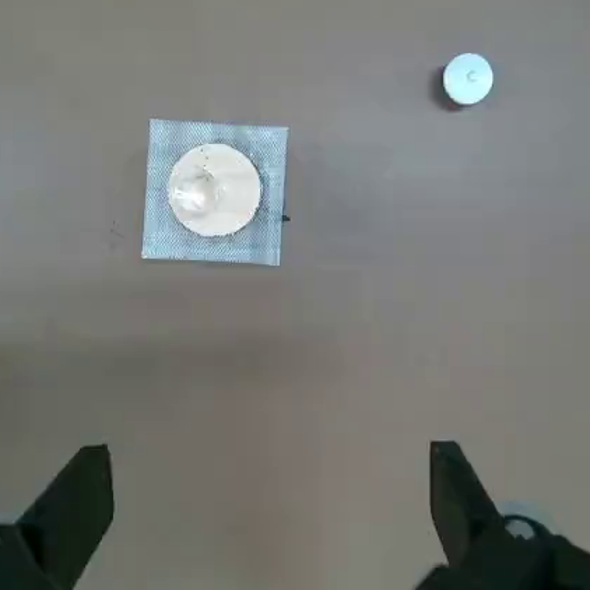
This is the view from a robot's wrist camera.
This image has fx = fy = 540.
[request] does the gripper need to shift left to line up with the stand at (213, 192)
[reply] yes
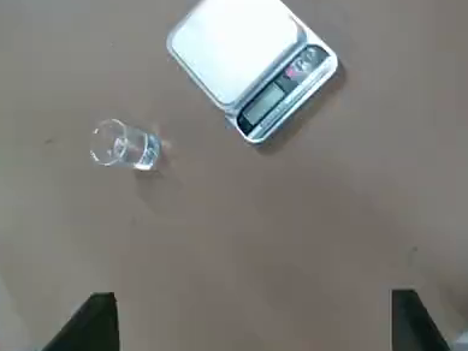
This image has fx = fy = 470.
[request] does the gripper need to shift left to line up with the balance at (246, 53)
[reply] yes
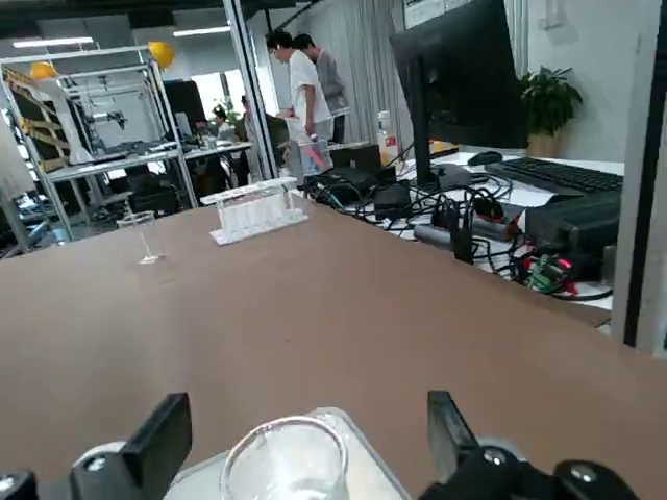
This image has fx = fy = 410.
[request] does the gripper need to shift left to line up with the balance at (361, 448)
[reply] no
